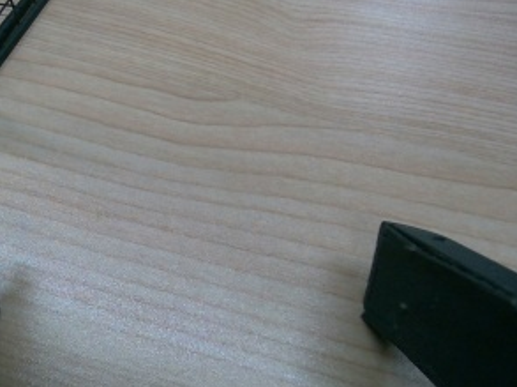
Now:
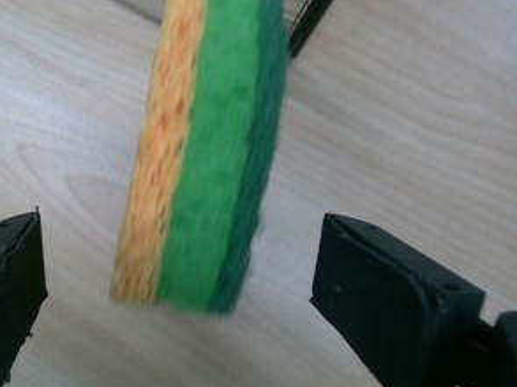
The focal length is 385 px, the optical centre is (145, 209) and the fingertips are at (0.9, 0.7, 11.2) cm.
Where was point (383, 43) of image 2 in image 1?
[104, 55]
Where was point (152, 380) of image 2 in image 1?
out of view
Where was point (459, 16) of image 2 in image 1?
[195, 12]
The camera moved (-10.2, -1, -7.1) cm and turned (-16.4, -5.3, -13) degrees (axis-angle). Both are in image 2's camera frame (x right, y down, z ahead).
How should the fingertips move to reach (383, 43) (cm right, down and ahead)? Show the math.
In image 1: (104, 55)
Lens distortion: small
Without the rotation = (104, 55) rotated by (16.4, 5.3, 13) degrees = (192, -95)
Shift in x = 192 - 383 = -191 px
Pixels from centre = 192 - 145 = 47 px
Depth = (focal length * move right - pixels from centre * move ahead) / shift = (385 * (-10.2) - 47 * (-7.1)) / (-191) = (-3927 - (-333.7)) / (-191) = -3593.3 / (-191) = 18.8 cm
Right of the camera ~ 11.8 cm
Down from the camera ~ -8.2 cm
From the fingertips = (right, down, depth) - fingertips = (11.8, -8.2, 18.8) - (0.9, 0.7, 11.2) = (10.9, -8.9, 7.6) cm
Would the fingertips close on that exact spot? no
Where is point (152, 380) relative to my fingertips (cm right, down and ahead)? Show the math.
In image 1: out of view, so can't triangulate
Depth by eye ~ 16.0 cm
Right of the camera = (x - centre x) * depth / focal length = (152 - 145) * 16.0 / 385 = 0.3 cm
Down from the camera = (y - centre y) * depth / focal length = (380 - 209) * 16.0 / 385 = 7.1 cm
From the fingertips = (right, down, depth) - fingertips = (0.3, 7.1, 16.0) - (0.9, 0.7, 11.2) = (-0.6, 6.4, 4.8) cm
Would the fingertips close on that exact spot? no
